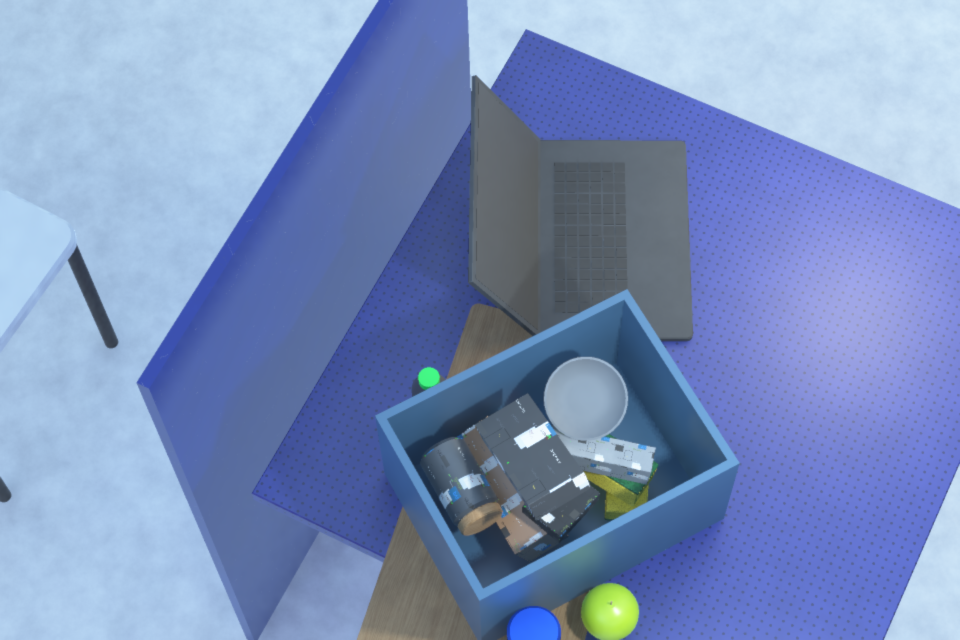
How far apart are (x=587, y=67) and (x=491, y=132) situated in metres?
0.309

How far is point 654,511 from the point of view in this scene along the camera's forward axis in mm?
2641

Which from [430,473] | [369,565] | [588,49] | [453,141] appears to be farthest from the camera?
[588,49]

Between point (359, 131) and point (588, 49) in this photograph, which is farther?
point (588, 49)

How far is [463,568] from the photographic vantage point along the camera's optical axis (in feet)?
8.518

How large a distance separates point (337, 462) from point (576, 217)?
539 millimetres

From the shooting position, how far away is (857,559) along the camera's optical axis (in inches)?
111.18

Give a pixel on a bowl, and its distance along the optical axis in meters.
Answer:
(586,398), 2.779 meters

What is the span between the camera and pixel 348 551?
12.506 ft

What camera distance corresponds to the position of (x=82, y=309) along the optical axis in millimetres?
4047

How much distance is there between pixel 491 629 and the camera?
107.13 inches

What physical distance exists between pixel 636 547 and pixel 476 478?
24.3cm

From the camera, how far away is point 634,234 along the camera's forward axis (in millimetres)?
3043

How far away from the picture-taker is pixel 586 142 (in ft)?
10.220

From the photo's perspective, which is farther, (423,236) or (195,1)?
(195,1)

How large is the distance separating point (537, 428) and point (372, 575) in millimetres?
1180

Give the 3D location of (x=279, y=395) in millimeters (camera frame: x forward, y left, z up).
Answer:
(3208, 327, -123)

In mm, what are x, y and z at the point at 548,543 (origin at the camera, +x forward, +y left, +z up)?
(2794, -97, -318)

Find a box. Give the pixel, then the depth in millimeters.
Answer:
(532,456), 2668 millimeters
